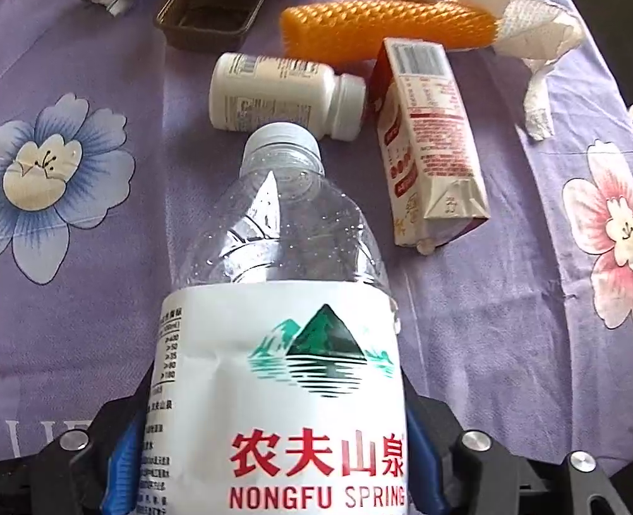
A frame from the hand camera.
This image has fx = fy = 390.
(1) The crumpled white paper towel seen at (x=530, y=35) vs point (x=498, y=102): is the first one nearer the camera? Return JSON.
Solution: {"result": true}
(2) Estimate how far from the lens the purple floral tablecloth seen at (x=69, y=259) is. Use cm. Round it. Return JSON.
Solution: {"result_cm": 20}
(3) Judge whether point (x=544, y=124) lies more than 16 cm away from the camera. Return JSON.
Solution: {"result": true}
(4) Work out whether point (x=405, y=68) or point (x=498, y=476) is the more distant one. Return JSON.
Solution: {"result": "point (x=405, y=68)"}
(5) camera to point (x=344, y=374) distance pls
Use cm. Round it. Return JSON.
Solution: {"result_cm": 8}
